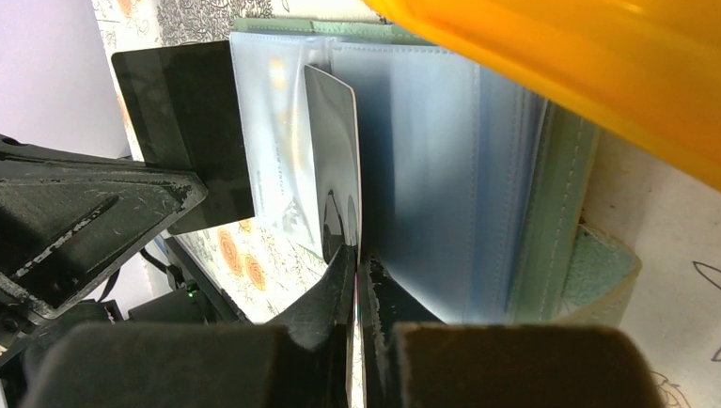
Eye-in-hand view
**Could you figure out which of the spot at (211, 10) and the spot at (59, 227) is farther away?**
the spot at (211, 10)

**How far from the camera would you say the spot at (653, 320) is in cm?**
9.0 centimetres

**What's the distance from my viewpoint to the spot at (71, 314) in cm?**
31.1 centimetres

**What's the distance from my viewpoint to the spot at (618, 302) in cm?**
9.4 centimetres

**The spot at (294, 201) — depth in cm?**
18.2 centimetres

